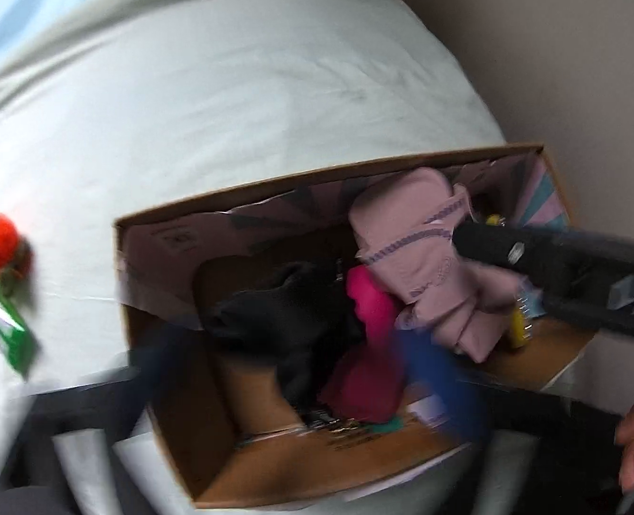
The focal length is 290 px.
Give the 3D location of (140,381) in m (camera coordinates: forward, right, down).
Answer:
(0.071, -0.054, 0.039)

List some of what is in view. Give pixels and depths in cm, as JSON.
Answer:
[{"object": "box", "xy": [183, 415], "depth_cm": 13.6}]

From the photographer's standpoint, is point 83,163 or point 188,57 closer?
point 83,163

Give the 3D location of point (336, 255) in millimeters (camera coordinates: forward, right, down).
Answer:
(207, 14, -2)

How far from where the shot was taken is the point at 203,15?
0.254 meters

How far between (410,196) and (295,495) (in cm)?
16.7

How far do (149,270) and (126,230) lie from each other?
0.107 feet

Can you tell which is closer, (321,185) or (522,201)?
(321,185)

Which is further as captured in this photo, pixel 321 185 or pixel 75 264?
pixel 75 264

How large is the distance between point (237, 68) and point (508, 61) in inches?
16.93

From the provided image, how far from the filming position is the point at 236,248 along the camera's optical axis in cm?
18.3

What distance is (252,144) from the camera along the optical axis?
0.745ft

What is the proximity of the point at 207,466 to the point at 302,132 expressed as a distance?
0.261 meters

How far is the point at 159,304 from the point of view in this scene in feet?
0.489

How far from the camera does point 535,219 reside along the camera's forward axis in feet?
0.615

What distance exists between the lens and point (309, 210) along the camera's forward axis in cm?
15.8

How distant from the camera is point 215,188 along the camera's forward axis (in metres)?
0.218

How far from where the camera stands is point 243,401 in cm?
18.3
